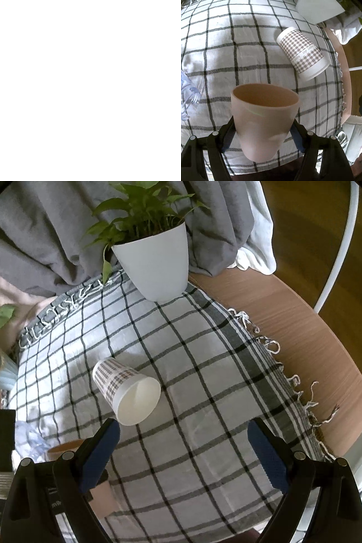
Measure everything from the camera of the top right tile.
Query: How far off is pixel (x=303, y=36) from whoever took this picture, in cm?
Result: 12.2
Query: Distance from the pink cup located at (x=264, y=118) to pixel (x=249, y=53), in cm?
Result: 12.9
Query: Estimate how far from the lens pixel (x=249, y=53) is. I need it in cm.
Result: 14.5
Query: How far off is the pink cup located at (x=264, y=118) from whoever took this picture, in cm?
Result: 6.1
Query: what is distance between the checked cloth located at (x=222, y=58) and pixel (x=257, y=98)
I need it in cm.
Result: 9.9
Query: Between pixel (x=323, y=122) and the checked cloth located at (x=222, y=58), which is further from where the shot was taken?
Result: pixel (x=323, y=122)
Query: Which sits further from the lens, pixel (x=257, y=98) or pixel (x=305, y=72)?
Result: pixel (x=305, y=72)
Query: How far is pixel (x=323, y=122) from pixel (x=232, y=66), in cm?
Result: 27.5
